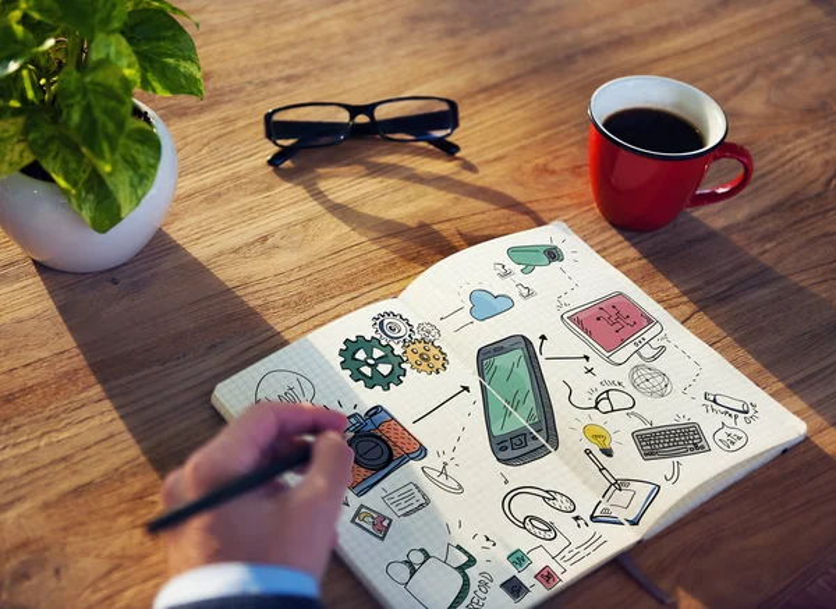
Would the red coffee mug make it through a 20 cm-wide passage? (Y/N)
Y
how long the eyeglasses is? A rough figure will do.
14 cm
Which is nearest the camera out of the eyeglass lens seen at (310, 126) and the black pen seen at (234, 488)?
the black pen
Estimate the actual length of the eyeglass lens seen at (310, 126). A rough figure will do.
6 cm
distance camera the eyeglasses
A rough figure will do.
102 cm
